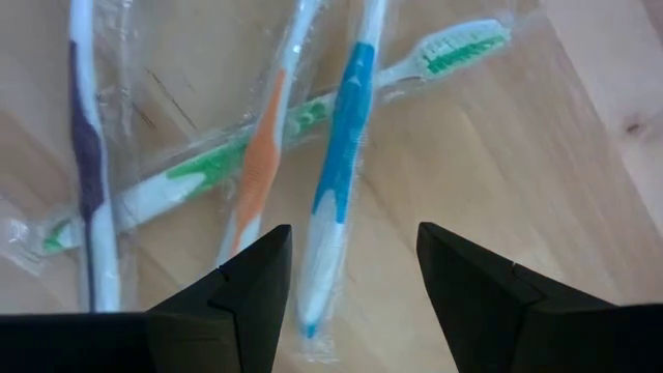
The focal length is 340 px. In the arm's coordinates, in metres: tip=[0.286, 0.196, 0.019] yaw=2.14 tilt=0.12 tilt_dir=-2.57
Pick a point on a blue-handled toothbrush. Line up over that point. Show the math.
Blue-handled toothbrush: pixel (337, 177)
Going straight down, the gripper lands at: (356, 214)
Gap right in the image ~ -0.008 m
Gap up in the image ~ 0.018 m
Image right, in the arm's axes = (cos(yaw), sin(yaw)) = (cos(2.14), sin(2.14)) = (-0.539, 0.842)
Image up, in the arm's axes = (-sin(yaw), cos(yaw)) = (-0.842, -0.539)
Move = gap right * image right + gap up * image up = -0.008 * (-0.539, 0.842) + 0.018 * (-0.842, -0.539) = (-0.011, -0.016) m
New position = tip + move = (0.286, 0.196) + (-0.011, -0.016) = (0.275, 0.180) m
Length of the move = sqrt((-0.011)**2 + (-0.016)**2) = 0.019 m
Already lined up (within 0.02 m)? 0.019 < 0.02, so yes
